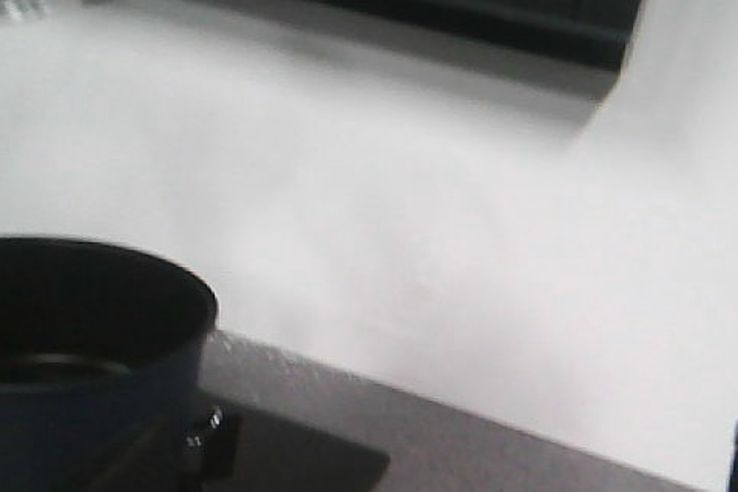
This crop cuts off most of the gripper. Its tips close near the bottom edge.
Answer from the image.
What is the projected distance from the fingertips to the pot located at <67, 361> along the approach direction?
Roughly 315 mm.
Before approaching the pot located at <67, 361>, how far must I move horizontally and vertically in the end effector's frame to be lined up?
Left by 233 mm; down by 144 mm.
